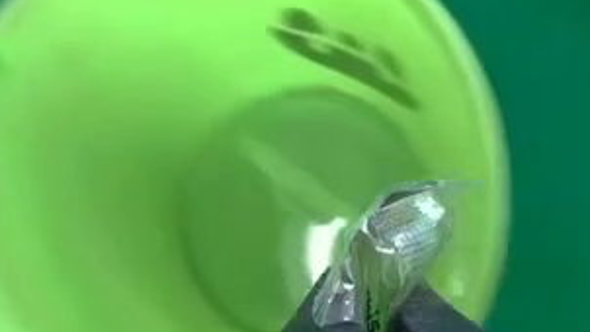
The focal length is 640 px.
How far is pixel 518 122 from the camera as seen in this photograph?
0.245 metres

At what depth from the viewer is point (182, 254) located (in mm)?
269

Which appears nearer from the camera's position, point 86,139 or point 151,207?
point 86,139

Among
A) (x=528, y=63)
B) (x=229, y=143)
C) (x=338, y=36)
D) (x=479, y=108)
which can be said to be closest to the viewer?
(x=479, y=108)

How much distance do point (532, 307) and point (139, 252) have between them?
0.492ft

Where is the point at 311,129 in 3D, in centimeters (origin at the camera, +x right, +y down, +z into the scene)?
(0.7, -1.5, 26.4)

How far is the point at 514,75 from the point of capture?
0.247 m

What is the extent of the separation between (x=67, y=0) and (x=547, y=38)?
0.573 feet

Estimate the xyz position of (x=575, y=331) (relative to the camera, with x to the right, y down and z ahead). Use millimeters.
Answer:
(105, 62, 229)

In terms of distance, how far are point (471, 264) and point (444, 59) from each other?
0.048 m

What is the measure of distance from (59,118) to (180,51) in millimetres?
47

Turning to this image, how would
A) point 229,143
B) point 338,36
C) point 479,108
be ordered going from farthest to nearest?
point 229,143 > point 338,36 > point 479,108

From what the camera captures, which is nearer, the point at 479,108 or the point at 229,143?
the point at 479,108

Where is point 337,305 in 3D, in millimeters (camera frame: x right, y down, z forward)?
(6, 20, 88)

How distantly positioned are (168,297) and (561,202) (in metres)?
0.153

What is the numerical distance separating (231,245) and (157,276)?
36 mm

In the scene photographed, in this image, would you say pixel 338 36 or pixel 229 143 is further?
pixel 229 143

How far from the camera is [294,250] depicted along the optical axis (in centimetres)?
25.8

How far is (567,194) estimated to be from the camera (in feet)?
0.775

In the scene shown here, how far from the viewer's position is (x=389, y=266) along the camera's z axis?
100 mm

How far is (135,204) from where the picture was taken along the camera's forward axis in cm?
24.7

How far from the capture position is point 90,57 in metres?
0.200

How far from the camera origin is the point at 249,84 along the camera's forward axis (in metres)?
0.263
